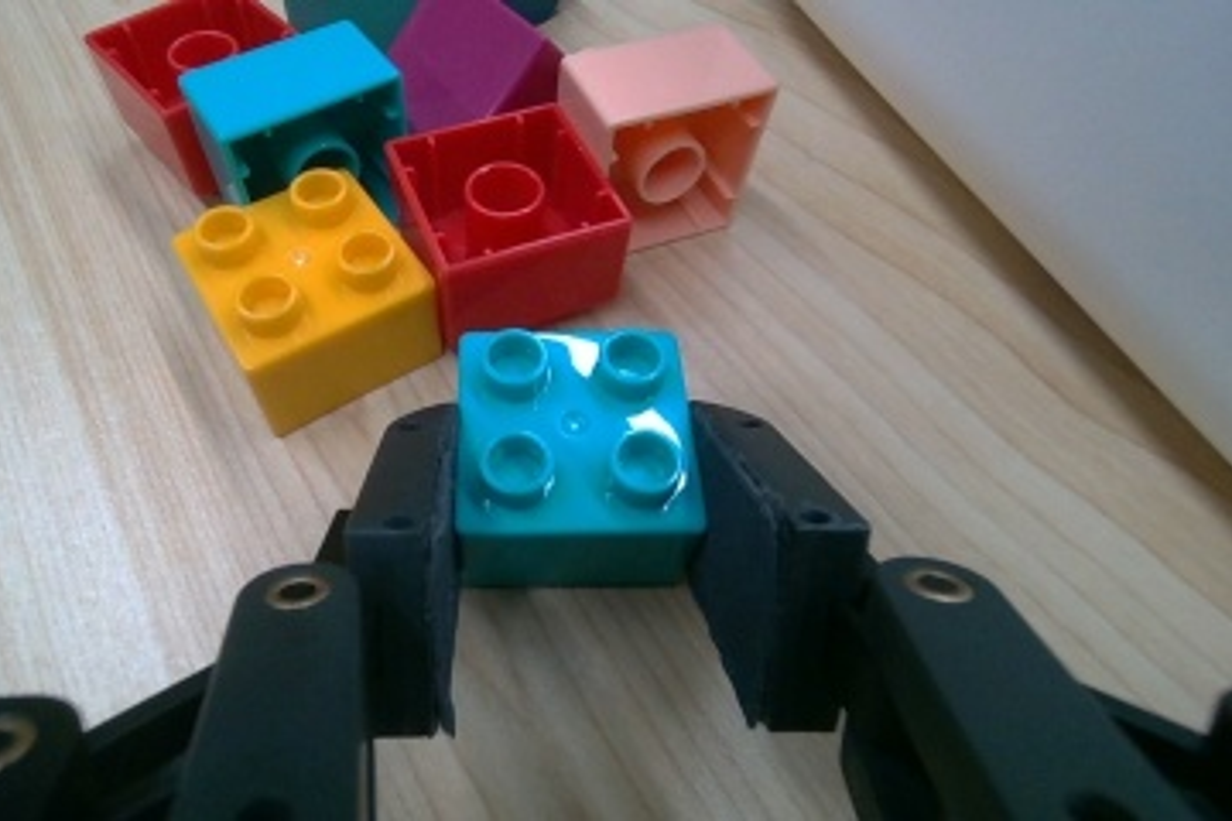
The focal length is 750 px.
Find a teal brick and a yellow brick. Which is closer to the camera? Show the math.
Teal brick: pixel (580, 501), depth ≈ 8.4 cm
Yellow brick: pixel (313, 282), depth ≈ 11.3 cm
Compare the depths: 8.4 < 11.3
Closer to the camera: teal brick
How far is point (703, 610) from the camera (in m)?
0.098
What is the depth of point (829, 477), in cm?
11.8
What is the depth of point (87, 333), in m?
0.130
